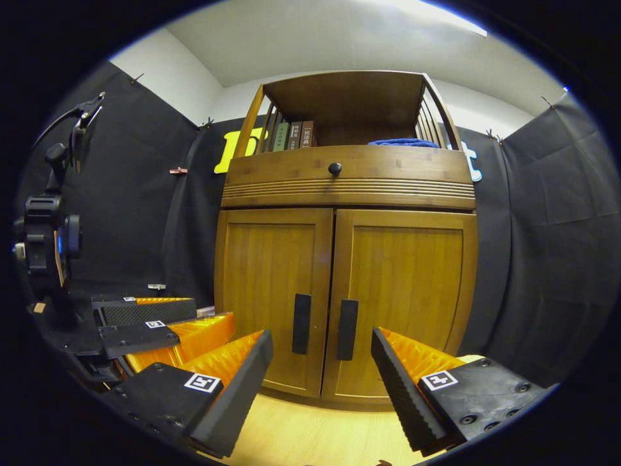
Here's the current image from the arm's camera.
How far does the camera sit from the surface at (x=264, y=94)?
1. 1.26 m
2. 0.60 m
Answer:
2
how far away is the surface at (x=163, y=281) from the camera in this shot
1. 0.85 m
2. 0.43 m
Answer:
1
Give me the depth of the surface at (x=228, y=221).
1. 0.44 m
2. 0.31 m
Answer:
1
Could you figure out which of the surface at (x=407, y=118) and the surface at (x=213, y=127) is farther away?
1. the surface at (x=407, y=118)
2. the surface at (x=213, y=127)
Answer:
2
Find out if the surface at (x=314, y=254) is farther than 0.2 m from the camera
1. No
2. Yes
Answer:
2
From the surface at (x=264, y=94), how far is the surface at (x=163, y=281)?
1. 1.06 m
2. 0.57 m
3. 1.99 m
Answer:
1
is the surface at (x=453, y=272) closer than 0.7 m to the camera
1. Yes
2. No
Answer:
1
Checking: how far is the surface at (x=213, y=127) from the surface at (x=228, y=221)?
1. 1.00 m
2. 0.66 m
Answer:
1
